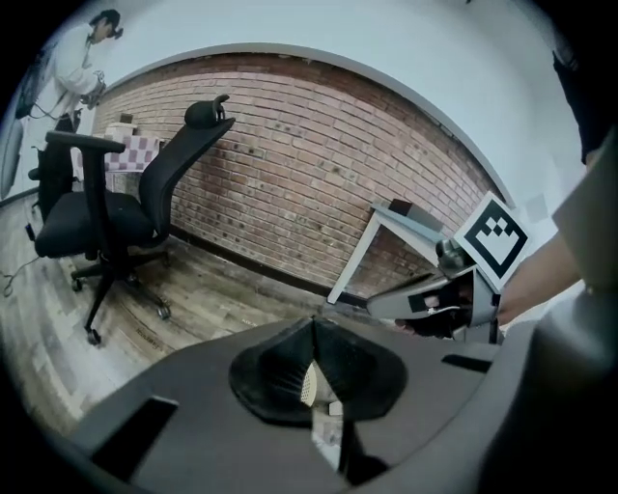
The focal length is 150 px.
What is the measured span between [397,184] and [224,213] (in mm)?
1111

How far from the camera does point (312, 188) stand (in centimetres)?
80.0

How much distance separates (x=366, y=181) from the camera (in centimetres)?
76.6

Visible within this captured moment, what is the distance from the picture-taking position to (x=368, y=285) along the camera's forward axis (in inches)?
40.82

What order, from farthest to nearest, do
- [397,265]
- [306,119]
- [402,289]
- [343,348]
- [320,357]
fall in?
[397,265]
[306,119]
[402,289]
[320,357]
[343,348]

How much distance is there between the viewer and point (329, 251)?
3.102 feet

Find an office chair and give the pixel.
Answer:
(116,211)

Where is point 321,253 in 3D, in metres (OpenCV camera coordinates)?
(0.064, 0.057, 0.956)

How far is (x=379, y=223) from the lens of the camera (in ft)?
2.642

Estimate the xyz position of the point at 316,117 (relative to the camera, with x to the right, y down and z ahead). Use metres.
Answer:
(0.026, -0.696, 0.642)

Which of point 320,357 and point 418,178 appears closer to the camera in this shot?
point 320,357

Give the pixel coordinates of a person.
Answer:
(81, 47)

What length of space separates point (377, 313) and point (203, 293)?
0.892m

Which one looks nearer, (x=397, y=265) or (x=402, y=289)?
(x=402, y=289)

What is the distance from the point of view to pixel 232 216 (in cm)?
88.6

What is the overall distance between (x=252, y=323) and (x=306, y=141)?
1.022m

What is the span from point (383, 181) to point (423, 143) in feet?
1.223

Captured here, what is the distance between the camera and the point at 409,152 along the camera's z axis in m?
0.675

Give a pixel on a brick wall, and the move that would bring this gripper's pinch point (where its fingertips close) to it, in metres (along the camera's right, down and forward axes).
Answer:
[319, 165], offset (0.035, -0.494, 0.638)

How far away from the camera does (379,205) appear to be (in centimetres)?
81.1
